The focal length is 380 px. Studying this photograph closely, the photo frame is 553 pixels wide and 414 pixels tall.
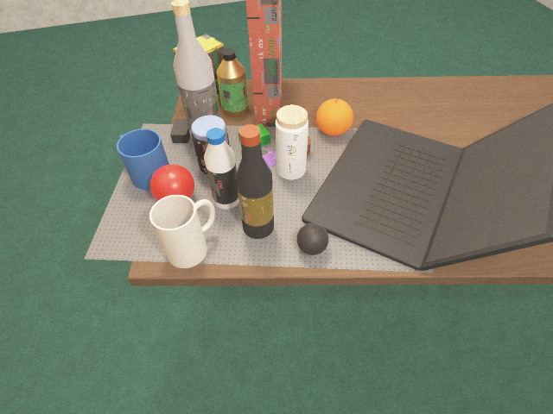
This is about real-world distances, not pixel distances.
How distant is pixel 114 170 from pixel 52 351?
39.36 inches

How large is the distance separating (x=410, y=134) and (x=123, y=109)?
211.8cm

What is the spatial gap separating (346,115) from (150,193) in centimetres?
45.3

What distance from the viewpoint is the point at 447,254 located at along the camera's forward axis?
0.61 meters

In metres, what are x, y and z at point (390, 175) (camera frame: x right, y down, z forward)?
(0.237, -0.065, 0.784)

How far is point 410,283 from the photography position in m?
0.67

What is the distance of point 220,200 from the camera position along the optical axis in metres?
0.73

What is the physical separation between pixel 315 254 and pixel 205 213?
0.24m

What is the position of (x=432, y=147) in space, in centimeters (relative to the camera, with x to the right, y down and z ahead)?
(34.5, -13.1, 83.7)

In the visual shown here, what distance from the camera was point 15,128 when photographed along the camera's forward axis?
2370mm

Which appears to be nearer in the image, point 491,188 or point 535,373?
point 491,188

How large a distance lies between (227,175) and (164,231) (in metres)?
0.16

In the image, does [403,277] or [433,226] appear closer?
[403,277]

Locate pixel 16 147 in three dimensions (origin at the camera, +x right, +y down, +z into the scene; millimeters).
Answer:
(-1548, -358, 2256)

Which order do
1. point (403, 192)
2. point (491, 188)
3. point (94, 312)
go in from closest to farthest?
point (491, 188)
point (403, 192)
point (94, 312)

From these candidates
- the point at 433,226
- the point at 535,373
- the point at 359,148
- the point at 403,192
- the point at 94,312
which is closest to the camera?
the point at 433,226

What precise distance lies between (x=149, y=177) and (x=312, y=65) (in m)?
2.29

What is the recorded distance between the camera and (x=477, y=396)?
53.41 inches

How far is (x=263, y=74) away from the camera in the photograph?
80.3 cm

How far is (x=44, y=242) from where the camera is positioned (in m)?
1.81

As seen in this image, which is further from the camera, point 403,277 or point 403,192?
point 403,192

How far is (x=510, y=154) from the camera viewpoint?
2.205ft

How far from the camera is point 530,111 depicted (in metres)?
0.93
